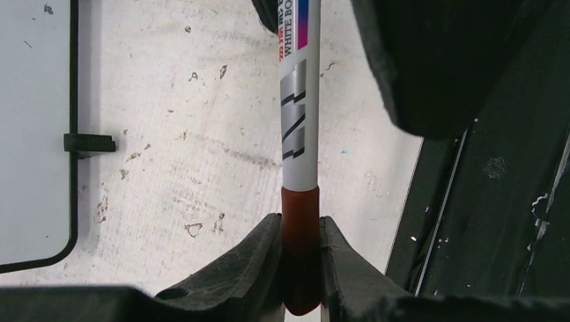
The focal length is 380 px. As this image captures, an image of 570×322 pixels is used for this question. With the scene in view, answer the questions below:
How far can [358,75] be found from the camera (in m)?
0.27

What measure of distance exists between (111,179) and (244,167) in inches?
4.34

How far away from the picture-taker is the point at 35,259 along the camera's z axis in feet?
0.89

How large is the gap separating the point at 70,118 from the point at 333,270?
273mm

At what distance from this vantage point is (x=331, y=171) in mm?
274

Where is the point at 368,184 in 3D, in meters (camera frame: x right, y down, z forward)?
(0.060, 0.017, 0.268)

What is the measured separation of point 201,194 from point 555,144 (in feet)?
0.83

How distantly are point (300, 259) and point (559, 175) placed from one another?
221 millimetres

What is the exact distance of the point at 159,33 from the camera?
310 millimetres

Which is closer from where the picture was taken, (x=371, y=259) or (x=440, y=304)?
(x=440, y=304)

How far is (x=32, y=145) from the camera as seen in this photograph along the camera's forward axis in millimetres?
275

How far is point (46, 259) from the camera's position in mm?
277

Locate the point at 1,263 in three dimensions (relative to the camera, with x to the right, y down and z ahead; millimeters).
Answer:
(-184, 67, 258)

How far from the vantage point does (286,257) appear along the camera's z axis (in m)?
0.11

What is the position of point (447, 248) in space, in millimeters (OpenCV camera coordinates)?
(114, 61, 254)

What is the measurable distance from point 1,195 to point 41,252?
4.6 centimetres

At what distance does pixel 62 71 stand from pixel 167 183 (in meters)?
0.11

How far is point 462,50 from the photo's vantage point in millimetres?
46

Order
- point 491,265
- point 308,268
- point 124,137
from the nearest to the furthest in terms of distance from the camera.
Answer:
point 308,268 < point 491,265 < point 124,137

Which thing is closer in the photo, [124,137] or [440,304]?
[440,304]

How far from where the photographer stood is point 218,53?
29.8 centimetres

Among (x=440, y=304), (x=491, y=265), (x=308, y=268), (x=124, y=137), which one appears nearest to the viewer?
(x=440, y=304)

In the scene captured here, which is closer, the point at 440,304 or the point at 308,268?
the point at 440,304
